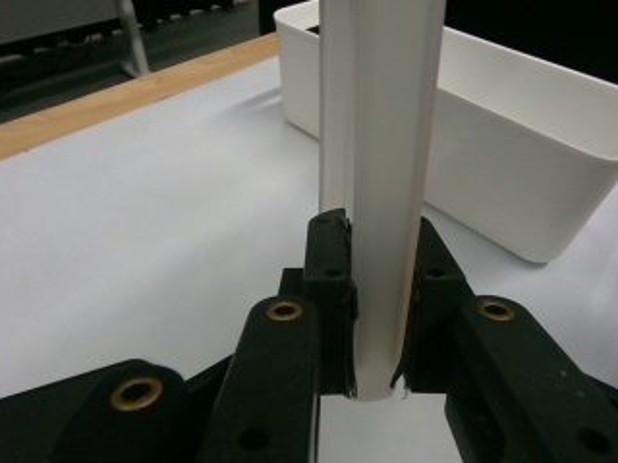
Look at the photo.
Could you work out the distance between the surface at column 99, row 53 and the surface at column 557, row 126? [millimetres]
2148
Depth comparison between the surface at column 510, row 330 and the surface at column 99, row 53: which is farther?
surface at column 99, row 53
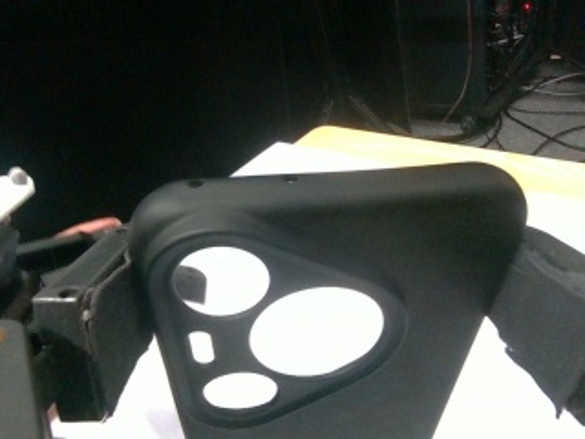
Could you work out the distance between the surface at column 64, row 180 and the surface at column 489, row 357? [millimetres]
1018
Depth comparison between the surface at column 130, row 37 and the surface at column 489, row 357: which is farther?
surface at column 130, row 37
